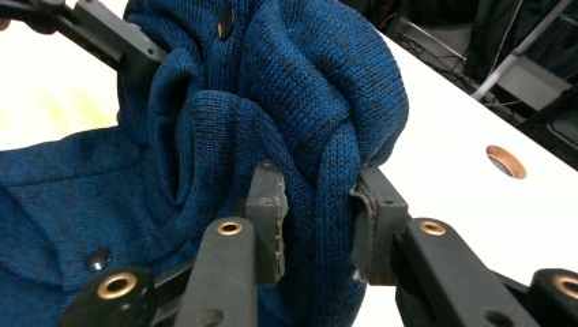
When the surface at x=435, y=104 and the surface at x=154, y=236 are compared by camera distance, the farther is the surface at x=435, y=104.
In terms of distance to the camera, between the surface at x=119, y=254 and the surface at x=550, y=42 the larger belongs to the surface at x=550, y=42.
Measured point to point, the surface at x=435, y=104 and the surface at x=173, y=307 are 15.6 in apart.
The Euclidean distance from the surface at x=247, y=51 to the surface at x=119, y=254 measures 5.2 in.
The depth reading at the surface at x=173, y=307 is 2.6 in.
